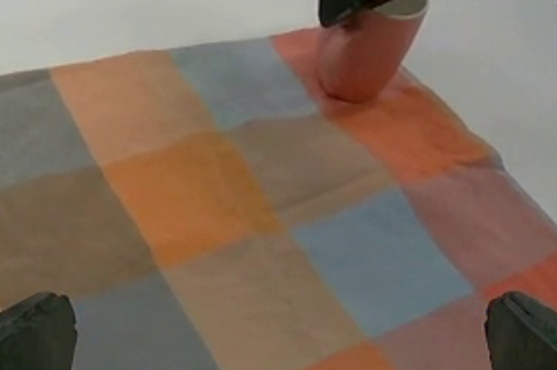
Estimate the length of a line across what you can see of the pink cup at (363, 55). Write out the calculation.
True size ≈ 9.3 cm
Endpoints: (319, 78), (419, 28)
Apparent size = √((419 - 319)² + (78 - 28)²) = 112 px
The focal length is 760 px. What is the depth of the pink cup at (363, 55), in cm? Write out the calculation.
Depth = focal length × true size / apparent size = 760 × 9.3 / 112 = 63.1 cm
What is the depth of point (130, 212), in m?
0.520
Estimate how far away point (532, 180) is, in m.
0.659
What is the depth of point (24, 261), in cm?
47.5
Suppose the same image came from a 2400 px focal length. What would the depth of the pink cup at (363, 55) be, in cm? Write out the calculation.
Depth = focal length × true size / apparent size = 2400 × 9.3 / 112 = 199.3 cm
